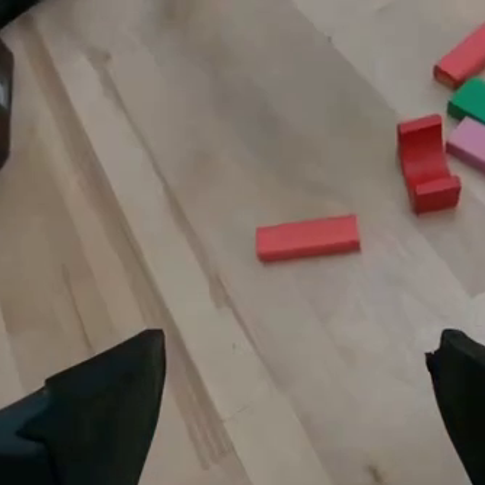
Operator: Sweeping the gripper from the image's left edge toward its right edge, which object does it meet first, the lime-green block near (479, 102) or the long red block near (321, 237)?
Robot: the long red block
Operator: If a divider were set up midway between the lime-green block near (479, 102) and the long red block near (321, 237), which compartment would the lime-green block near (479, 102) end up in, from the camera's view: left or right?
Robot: right
